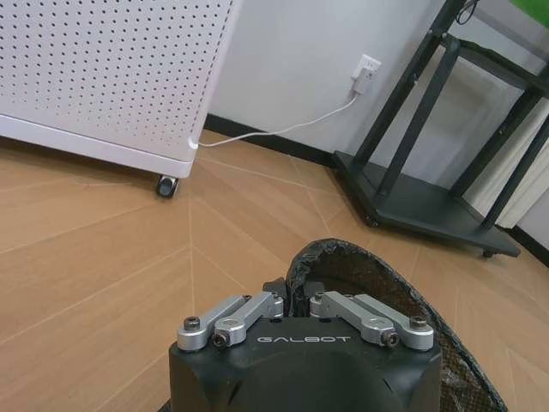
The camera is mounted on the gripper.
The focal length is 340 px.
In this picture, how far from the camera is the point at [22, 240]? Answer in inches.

approx. 20.8 in

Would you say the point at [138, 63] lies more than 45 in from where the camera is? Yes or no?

no

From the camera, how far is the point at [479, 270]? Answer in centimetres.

approx. 118.0 cm

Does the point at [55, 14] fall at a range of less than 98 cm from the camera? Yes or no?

yes

